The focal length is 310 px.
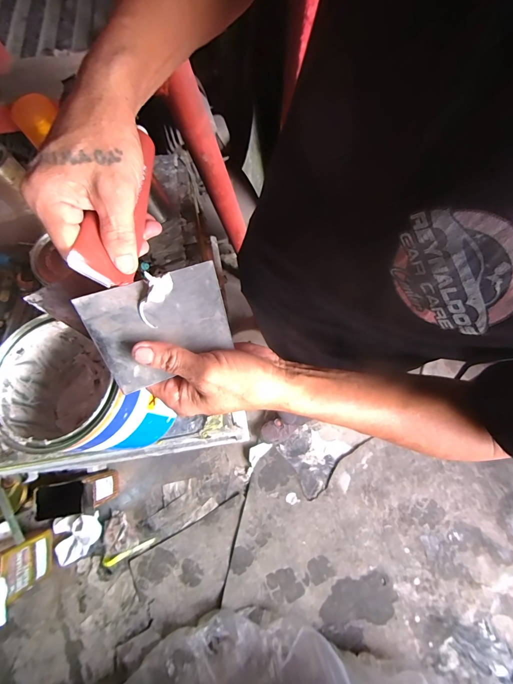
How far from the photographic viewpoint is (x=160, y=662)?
103.0cm

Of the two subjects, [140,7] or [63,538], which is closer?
[140,7]

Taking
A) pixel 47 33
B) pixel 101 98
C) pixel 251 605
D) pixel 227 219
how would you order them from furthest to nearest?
pixel 47 33
pixel 251 605
pixel 227 219
pixel 101 98

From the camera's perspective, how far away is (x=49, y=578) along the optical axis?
1141mm

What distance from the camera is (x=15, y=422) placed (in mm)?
385

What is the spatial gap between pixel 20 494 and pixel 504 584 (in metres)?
1.715

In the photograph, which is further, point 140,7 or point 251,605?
point 251,605

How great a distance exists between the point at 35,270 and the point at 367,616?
1.460 m

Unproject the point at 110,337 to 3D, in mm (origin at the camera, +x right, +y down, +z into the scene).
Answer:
(-124, -4, 263)

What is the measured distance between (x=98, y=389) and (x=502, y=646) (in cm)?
156.7

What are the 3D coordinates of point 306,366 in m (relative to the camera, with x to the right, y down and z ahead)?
(0.049, 0.024, 0.305)

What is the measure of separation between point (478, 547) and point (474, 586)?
13.0 cm

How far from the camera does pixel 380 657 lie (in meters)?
1.054

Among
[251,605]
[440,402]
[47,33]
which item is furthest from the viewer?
[47,33]

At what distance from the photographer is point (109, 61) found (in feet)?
0.686

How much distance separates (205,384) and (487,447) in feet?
0.893

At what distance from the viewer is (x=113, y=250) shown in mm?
245

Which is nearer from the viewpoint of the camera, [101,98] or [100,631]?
[101,98]

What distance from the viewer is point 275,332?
0.445 m

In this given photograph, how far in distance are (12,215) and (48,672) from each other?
1.469m

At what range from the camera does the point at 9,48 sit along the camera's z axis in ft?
3.994

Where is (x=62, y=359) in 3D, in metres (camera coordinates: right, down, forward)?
(-0.293, 0.027, 0.468)

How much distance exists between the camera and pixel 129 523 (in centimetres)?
117.5
